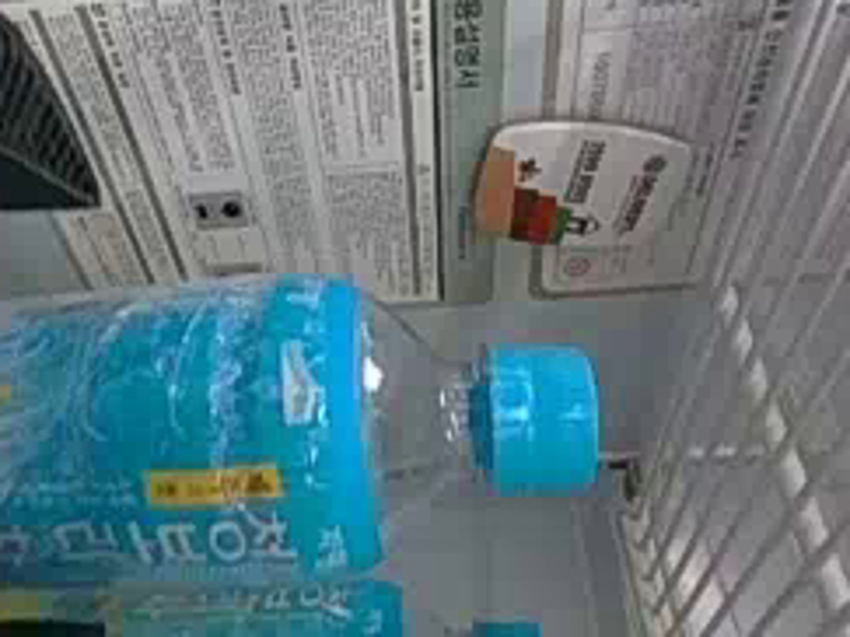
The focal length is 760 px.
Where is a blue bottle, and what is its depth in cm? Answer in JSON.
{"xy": [197, 435], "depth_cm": 13.4}
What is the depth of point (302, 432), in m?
0.132
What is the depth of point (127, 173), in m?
0.264
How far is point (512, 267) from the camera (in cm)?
29.7
